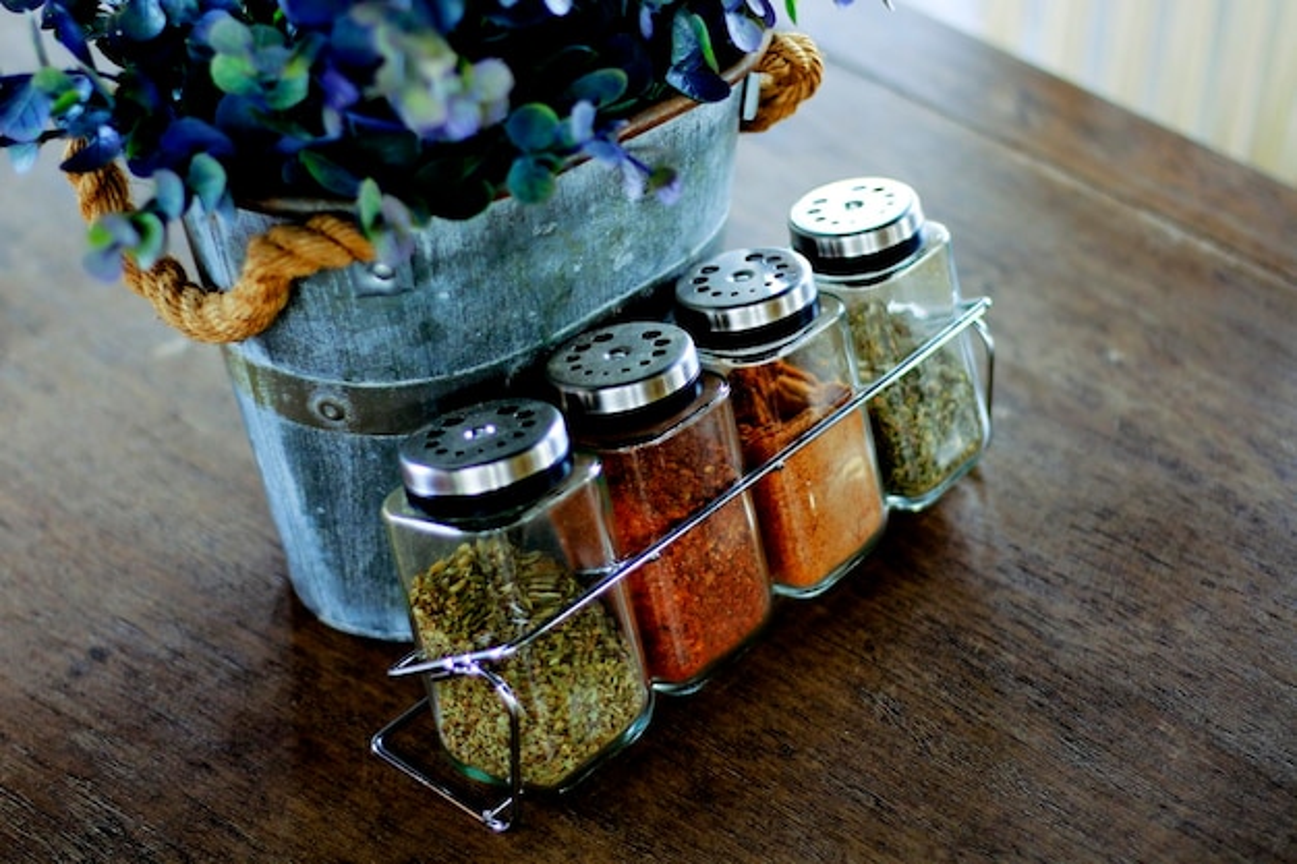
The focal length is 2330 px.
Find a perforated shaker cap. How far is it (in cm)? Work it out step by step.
Location: (483, 450)
Edges: (402, 471), (566, 429)
Size in pixels = √((566 - 402)² + (471 - 429)²) = 169 px
Real size ≈ 4.3 cm
Distance = focal length · real size / size in pixels = 2330 · 4.3 / 169 = 59.3 cm
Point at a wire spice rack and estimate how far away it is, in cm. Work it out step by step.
Location: (502, 651)
Edges: (402, 769), (987, 303)
Size in pixels = √((987 - 402)² + (769 - 303)²) = 748 px
Real size ≈ 19.6 cm
Distance = focal length · real size / size in pixels = 2330 · 19.6 / 748 = 61.1 cm
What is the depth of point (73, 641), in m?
0.678
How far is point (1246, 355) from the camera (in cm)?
74.7
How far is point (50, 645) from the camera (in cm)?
67.7
